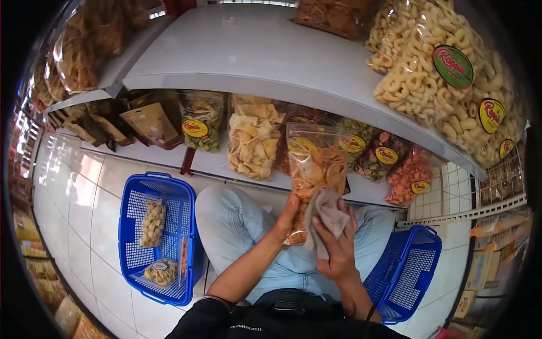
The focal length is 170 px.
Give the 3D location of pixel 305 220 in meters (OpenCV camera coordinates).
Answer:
(0.052, 0.084, 0.269)

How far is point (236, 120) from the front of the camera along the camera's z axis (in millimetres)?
462

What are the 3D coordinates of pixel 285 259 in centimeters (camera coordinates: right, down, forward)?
(3.5, 27.1, 46.7)

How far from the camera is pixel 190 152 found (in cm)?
58.5

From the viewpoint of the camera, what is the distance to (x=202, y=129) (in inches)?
19.62

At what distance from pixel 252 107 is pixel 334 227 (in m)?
0.37

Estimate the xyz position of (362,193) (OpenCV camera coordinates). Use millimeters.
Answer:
(334, 94, 586)

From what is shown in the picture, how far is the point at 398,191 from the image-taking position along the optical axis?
1.734ft

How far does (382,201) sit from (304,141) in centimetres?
41.6

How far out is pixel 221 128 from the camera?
56.5cm

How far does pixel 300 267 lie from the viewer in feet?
1.58

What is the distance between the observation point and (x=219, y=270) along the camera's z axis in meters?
0.40

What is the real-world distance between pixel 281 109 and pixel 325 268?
0.43 metres

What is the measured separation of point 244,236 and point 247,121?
296mm

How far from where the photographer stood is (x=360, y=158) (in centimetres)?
56.4

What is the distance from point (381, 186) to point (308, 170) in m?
0.50

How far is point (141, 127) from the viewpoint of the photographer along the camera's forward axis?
45.5 cm
